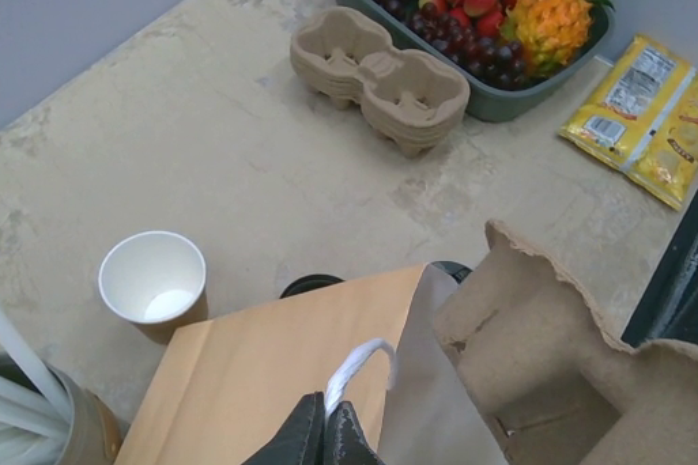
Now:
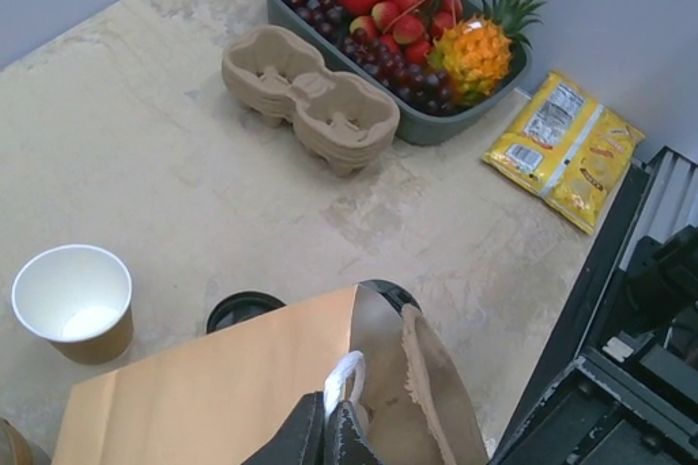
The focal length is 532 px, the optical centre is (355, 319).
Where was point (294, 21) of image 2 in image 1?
[362, 0]
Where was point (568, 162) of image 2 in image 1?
[653, 133]
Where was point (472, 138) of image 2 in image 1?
[548, 111]
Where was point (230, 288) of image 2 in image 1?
[299, 271]
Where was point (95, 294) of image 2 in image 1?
[173, 278]
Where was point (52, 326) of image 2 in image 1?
[135, 309]
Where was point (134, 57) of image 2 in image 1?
[207, 48]
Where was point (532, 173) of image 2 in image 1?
[613, 146]
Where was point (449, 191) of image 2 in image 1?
[522, 168]
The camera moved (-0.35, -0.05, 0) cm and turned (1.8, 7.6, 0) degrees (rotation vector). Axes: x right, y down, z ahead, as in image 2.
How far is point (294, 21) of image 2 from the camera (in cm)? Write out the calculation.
In image 1: (362, 0)
Lens distortion: small
Corrected for the turn = (362, 0) rotated by (-1.8, -7.6, 0) degrees = (292, 20)
Disparity in x = 292 − 294 = -2 px, too small to triangulate
Estimated depth ≈ 66.1 cm
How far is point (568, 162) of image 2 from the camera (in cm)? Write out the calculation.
In image 1: (653, 133)
Lens distortion: small
Corrected for the turn = (653, 133) rotated by (-1.8, -7.6, 0) degrees = (564, 162)
Disparity in x = 564 − 568 = -4 px, too small to triangulate
Estimated depth ≈ 70.0 cm
